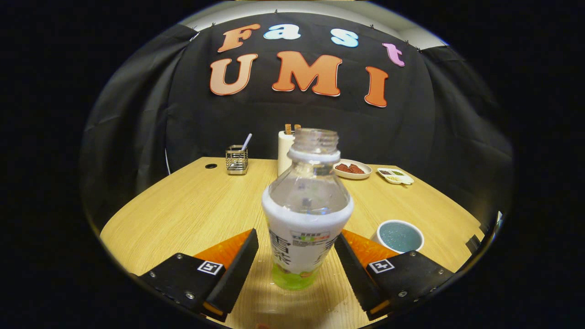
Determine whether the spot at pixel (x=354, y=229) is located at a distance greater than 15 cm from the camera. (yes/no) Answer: yes
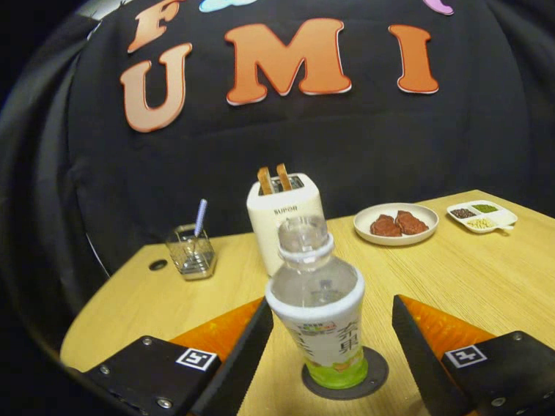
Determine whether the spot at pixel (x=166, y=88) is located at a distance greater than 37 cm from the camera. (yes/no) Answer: yes
